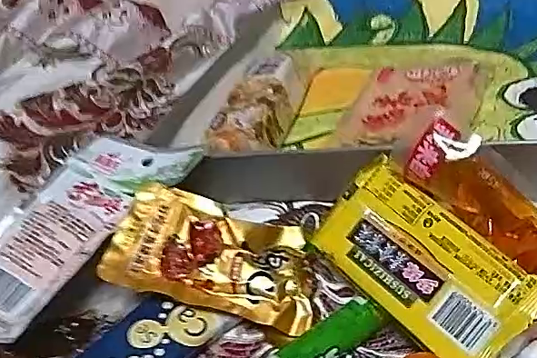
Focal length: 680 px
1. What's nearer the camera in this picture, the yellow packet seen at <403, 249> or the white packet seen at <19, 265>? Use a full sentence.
From the camera's viewpoint, the closer of the yellow packet seen at <403, 249> and the white packet seen at <19, 265> is the yellow packet.
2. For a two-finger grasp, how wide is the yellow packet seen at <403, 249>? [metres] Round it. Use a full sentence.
The physical width of the yellow packet seen at <403, 249> comes out to 0.05 metres.
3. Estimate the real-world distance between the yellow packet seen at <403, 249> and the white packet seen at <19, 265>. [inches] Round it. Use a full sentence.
In the real scene, the yellow packet seen at <403, 249> and the white packet seen at <19, 265> are separated by 8 inches, point to point.
